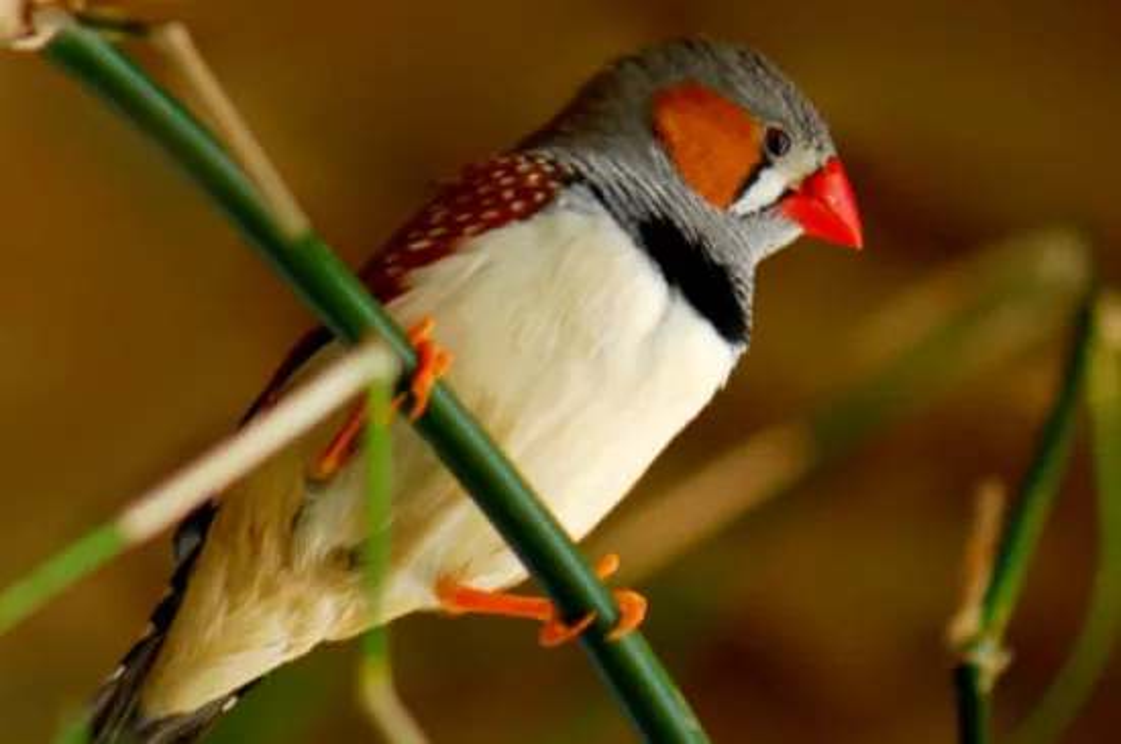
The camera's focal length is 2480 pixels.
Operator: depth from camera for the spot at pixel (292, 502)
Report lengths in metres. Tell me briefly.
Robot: Along the camera's viewing axis, the spot at pixel (292, 502) is 0.241 m out.
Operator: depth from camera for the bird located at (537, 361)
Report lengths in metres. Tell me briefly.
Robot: Along the camera's viewing axis, the bird located at (537, 361) is 0.233 m out.
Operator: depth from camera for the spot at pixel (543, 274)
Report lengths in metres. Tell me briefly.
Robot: Along the camera's viewing axis, the spot at pixel (543, 274) is 0.233 m out.
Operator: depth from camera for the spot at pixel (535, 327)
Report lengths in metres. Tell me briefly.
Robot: Along the camera's viewing axis, the spot at pixel (535, 327) is 0.233 m out.
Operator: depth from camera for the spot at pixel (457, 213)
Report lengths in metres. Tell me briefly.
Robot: Along the camera's viewing axis, the spot at pixel (457, 213) is 0.244 m out.
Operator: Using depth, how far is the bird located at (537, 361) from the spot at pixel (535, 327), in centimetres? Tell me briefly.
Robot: Straight-line distance, the bird located at (537, 361) to the spot at pixel (535, 327): 0.3 cm.
